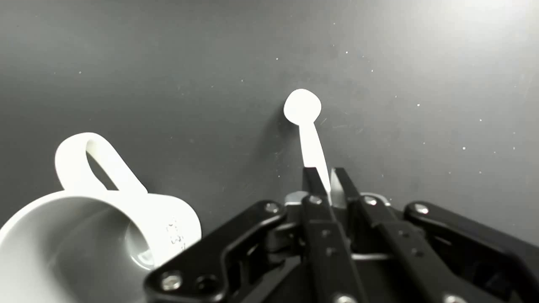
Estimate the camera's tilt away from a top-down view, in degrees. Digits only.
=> 5
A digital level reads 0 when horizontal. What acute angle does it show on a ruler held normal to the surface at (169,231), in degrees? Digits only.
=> 1
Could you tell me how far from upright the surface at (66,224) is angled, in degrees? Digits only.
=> 1
